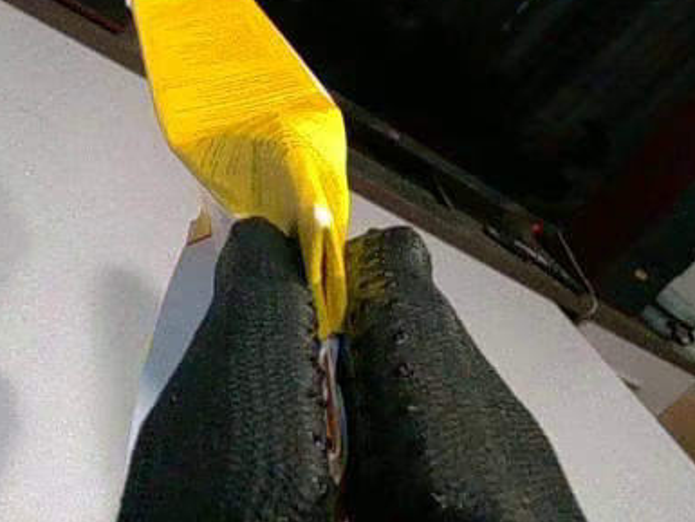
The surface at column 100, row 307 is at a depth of 33cm.
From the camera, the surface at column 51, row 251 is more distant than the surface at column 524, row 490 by 27cm.
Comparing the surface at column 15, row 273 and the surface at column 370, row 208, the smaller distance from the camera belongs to the surface at column 15, row 273.
